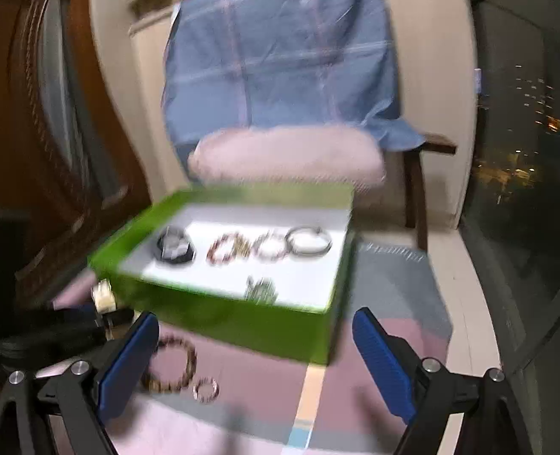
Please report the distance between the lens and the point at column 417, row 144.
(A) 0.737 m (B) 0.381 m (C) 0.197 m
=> A
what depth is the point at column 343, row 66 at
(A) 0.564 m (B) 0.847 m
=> B
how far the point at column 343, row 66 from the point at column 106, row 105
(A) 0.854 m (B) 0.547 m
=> A
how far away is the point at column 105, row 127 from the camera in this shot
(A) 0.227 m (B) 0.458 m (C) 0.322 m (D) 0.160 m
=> C
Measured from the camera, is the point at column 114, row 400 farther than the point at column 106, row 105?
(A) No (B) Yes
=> A
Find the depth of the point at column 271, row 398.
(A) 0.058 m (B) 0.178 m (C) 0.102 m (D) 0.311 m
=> B
